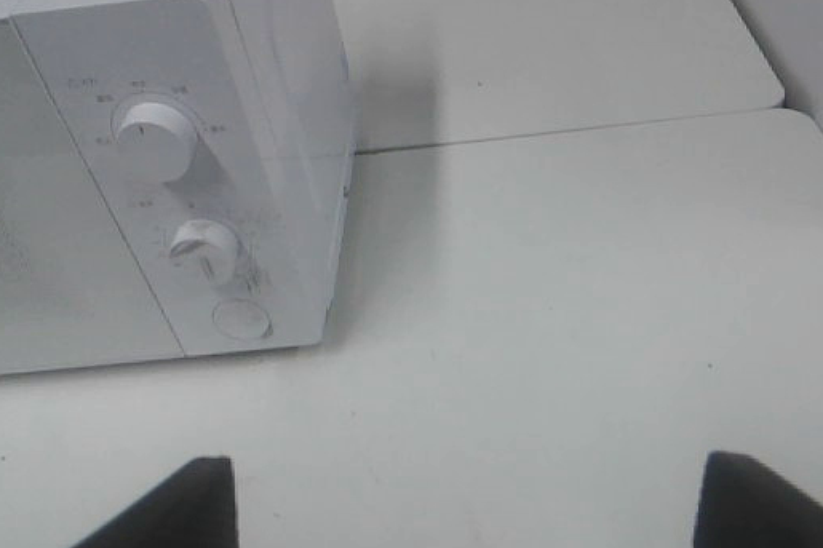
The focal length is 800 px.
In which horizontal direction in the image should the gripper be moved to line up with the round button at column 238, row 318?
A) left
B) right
A)

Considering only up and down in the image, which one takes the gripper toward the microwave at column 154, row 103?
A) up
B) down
A)

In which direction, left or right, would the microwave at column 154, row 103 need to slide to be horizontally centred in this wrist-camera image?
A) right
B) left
A)

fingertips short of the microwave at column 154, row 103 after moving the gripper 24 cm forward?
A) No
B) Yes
B)

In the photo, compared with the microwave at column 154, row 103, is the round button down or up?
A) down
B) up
A)

